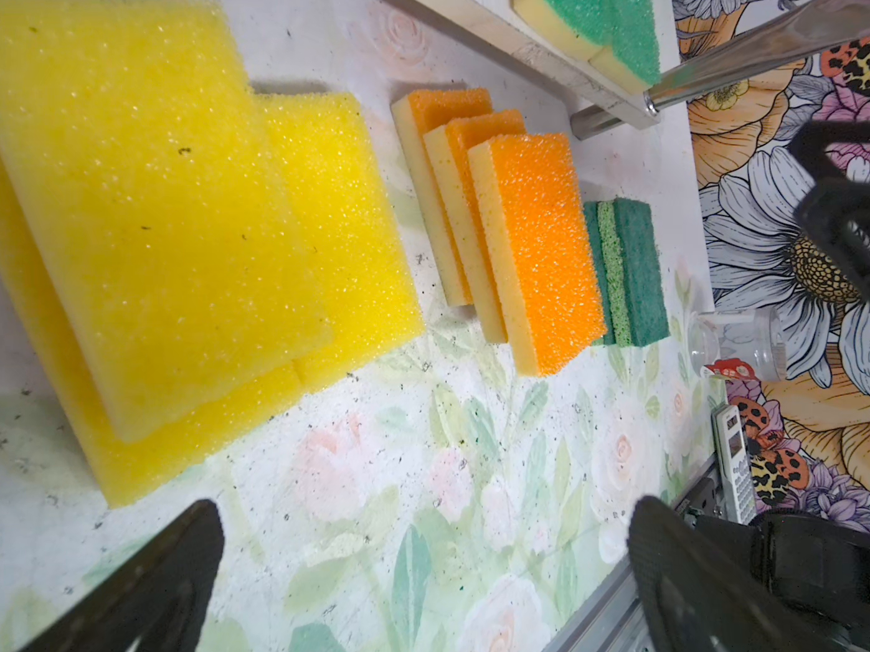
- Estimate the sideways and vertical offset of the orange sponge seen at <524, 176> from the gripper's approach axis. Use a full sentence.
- To line the gripper up with the orange sponge seen at <524, 176> in its own frame, it should move 52 mm to the right and 39 mm up.
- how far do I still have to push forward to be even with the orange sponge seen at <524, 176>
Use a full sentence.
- In the gripper's forward direction, the gap from the tips to the orange sponge seen at <524, 176> measures 152 mm.
